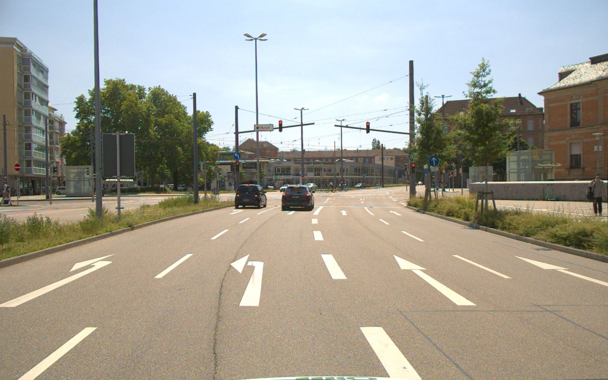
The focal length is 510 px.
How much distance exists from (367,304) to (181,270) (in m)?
4.00

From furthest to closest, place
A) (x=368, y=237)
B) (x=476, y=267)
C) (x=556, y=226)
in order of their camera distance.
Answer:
(x=368, y=237) → (x=556, y=226) → (x=476, y=267)

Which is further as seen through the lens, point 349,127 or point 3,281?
point 349,127

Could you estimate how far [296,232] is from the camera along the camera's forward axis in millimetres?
16761

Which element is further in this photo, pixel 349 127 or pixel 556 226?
pixel 349 127

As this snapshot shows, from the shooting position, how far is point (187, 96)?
3351 centimetres

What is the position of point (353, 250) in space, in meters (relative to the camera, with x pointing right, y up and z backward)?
(1.07, -1.45, -12.20)

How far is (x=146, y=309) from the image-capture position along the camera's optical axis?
6.37m

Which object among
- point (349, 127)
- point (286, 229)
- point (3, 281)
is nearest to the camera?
point (3, 281)

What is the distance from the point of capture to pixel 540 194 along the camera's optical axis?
3751cm

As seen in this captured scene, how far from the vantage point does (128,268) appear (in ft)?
31.4

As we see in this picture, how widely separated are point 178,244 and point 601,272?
9.51m

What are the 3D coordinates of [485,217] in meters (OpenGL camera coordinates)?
(6.43, -1.07, -18.66)

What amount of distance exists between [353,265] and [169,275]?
3.52m

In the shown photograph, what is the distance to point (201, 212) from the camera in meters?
26.5

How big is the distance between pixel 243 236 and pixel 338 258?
5044 millimetres

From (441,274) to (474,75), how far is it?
1380 cm

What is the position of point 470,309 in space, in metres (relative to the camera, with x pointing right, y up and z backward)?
(2.08, -1.50, -6.57)

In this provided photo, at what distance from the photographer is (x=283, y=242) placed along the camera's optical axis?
13858 millimetres

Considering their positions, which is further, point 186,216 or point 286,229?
point 186,216

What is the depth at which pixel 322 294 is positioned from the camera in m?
7.36

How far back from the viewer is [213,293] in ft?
24.3

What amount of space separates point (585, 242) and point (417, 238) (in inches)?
175
